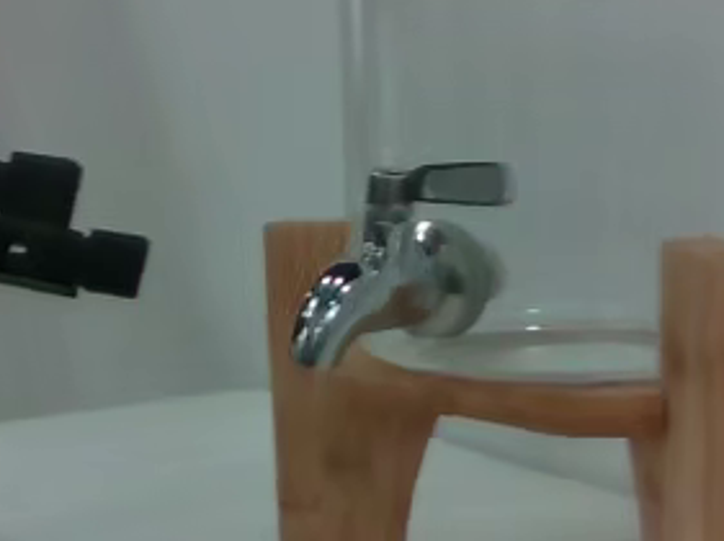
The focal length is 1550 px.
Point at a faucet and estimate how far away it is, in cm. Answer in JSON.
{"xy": [423, 276], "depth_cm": 44.7}
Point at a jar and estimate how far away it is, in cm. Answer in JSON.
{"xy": [606, 6], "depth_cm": 42.8}
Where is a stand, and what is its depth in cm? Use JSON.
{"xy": [714, 431], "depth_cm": 41.4}
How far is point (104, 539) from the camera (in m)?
0.692
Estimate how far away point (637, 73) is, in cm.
43.1
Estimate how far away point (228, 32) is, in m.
0.933
